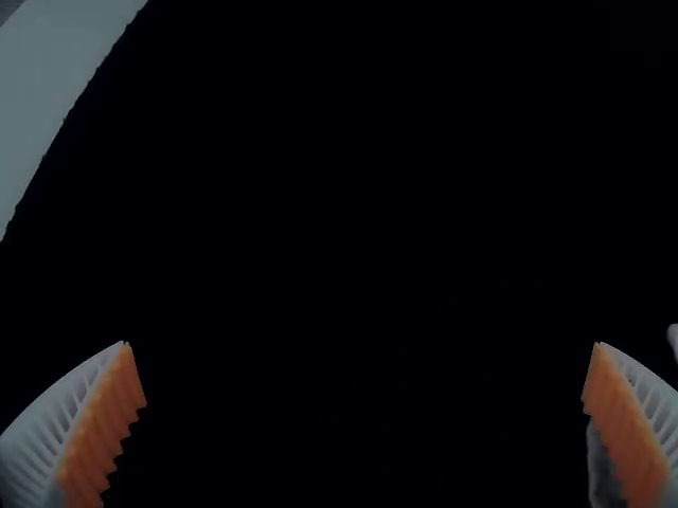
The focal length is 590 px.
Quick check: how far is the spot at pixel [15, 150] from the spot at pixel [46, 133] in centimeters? about 2.6 cm
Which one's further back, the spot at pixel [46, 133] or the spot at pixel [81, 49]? the spot at pixel [81, 49]
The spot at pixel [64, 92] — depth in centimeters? about 35.1 cm
